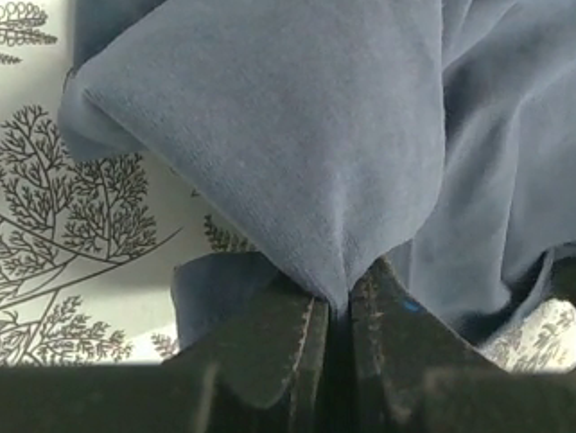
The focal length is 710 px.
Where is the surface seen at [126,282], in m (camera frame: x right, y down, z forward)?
(-0.045, 0.018, 0.204)

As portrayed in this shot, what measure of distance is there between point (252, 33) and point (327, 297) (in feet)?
0.20

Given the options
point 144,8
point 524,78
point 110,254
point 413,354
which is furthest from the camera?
point 524,78

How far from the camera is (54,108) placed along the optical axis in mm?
174

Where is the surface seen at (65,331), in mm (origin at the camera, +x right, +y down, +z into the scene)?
(-59, 30, 195)

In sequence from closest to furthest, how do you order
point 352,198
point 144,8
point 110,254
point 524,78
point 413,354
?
point 413,354, point 352,198, point 144,8, point 110,254, point 524,78

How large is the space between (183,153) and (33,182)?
6.5 centimetres

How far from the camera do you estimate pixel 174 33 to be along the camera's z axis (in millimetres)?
144

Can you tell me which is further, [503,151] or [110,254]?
[503,151]

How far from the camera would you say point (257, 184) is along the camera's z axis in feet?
0.40

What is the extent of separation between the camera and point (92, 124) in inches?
5.93

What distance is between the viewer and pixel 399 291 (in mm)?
105

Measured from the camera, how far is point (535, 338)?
44.7 centimetres

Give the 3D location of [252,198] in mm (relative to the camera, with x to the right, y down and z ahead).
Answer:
(-6, -3, 121)

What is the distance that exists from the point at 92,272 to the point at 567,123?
0.743ft

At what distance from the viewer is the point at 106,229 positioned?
0.20m

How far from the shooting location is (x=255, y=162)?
0.410 ft

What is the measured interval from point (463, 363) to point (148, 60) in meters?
0.09

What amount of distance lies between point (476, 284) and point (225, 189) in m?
0.21

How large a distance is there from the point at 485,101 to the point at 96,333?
15.8 centimetres

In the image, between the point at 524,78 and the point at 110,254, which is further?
the point at 524,78

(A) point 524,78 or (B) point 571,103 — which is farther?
(B) point 571,103

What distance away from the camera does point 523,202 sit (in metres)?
0.33
